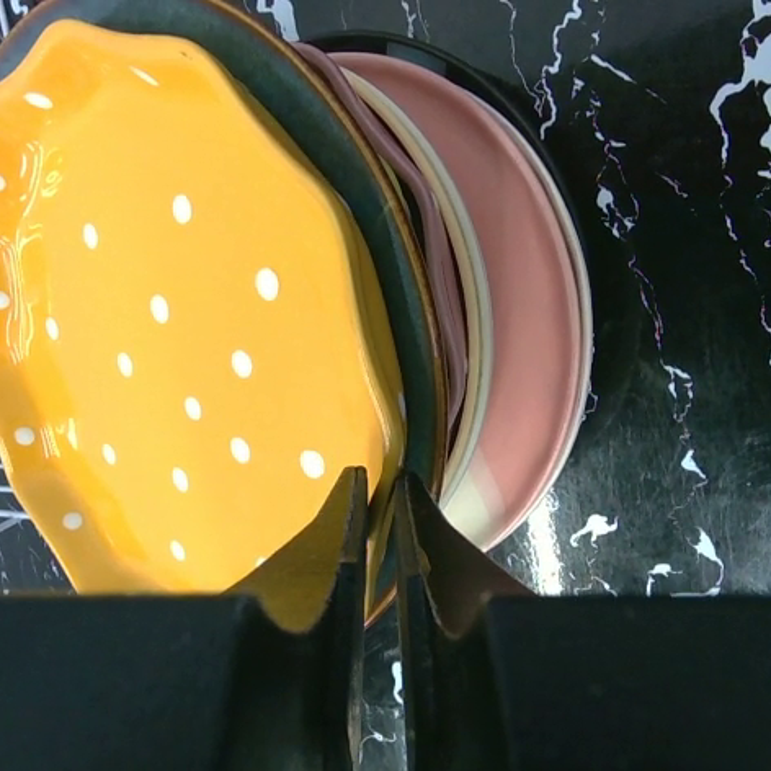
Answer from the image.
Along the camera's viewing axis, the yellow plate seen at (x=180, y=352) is nineteen centimetres out.
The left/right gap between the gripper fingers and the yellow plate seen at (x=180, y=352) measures six centimetres to the left.
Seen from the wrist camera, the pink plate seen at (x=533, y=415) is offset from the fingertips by five centimetres to the right.
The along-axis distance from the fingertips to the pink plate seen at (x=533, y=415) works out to five centimetres.
